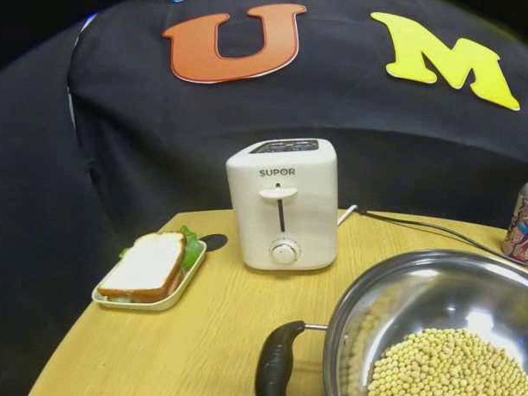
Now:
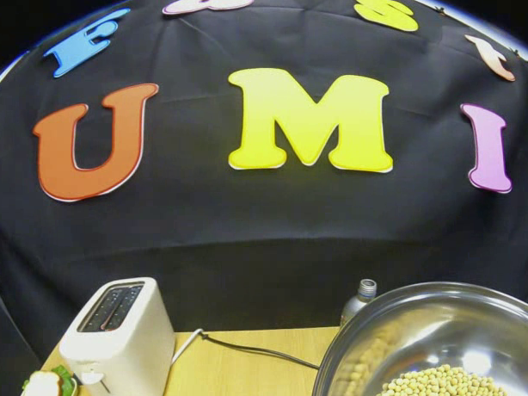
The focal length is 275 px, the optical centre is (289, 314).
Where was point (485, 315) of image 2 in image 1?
moved
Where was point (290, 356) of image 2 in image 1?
[464, 236]
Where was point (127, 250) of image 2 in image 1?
[273, 127]
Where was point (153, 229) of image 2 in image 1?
[308, 111]
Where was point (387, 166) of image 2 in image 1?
[516, 106]
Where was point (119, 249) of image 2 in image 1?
[265, 127]
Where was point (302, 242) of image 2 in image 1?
[452, 149]
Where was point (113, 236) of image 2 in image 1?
[258, 114]
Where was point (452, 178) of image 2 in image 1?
out of view
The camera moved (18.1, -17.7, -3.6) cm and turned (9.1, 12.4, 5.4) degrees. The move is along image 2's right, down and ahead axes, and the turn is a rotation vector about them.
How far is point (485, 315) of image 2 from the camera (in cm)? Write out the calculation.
In image 1: it moved, so can't triangulate
Depth ~ 20.1 cm
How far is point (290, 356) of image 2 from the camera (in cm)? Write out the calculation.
In image 1: (464, 236)
Lens distortion: too large to triangulate
Depth ~ 48.0 cm
